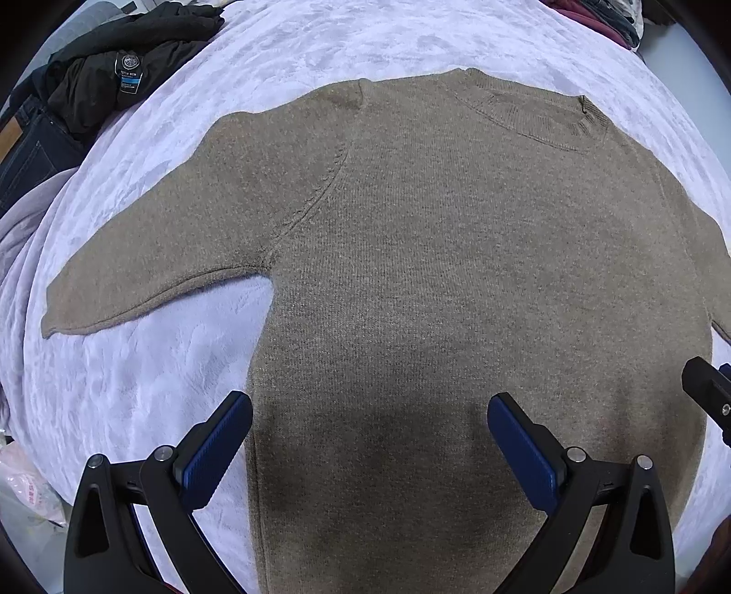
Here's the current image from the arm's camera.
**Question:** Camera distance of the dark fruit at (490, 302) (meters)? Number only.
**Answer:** not in view

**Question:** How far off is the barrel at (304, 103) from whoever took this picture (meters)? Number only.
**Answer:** barrel not visible

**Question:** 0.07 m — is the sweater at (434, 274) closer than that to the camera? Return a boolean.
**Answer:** false

